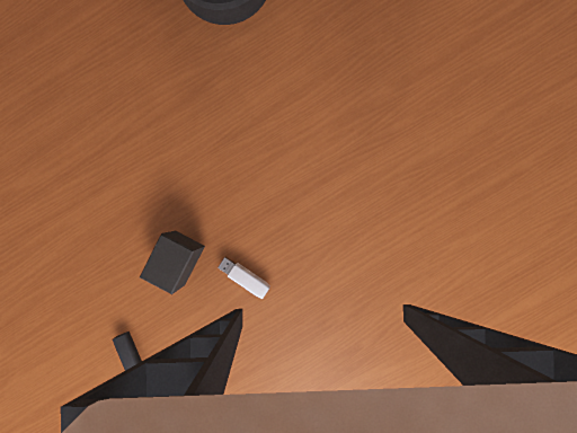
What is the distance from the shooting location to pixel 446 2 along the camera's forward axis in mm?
222

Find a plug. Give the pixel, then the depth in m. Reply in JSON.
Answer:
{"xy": [245, 277], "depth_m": 0.224}

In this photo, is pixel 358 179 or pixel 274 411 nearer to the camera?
pixel 274 411

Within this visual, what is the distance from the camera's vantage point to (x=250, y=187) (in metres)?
0.230

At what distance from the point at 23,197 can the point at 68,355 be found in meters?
0.160

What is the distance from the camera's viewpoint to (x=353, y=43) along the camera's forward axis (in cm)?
22.5

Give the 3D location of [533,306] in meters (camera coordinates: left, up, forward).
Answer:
(-0.233, -0.085, 0.230)

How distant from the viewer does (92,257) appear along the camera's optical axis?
23.5 centimetres

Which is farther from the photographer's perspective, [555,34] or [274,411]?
[555,34]

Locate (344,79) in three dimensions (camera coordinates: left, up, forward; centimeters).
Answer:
(-5.2, 12.8, 22.6)

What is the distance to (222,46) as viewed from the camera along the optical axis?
22.7cm

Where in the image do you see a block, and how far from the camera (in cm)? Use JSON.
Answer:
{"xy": [171, 262], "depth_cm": 20.5}

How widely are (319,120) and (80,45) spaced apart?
9.30 inches

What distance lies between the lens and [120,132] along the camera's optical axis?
23.1 centimetres

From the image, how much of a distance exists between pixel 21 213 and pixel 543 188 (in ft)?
1.633

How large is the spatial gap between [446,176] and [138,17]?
0.326 metres

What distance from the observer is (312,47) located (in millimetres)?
225

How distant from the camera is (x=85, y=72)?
22.9cm
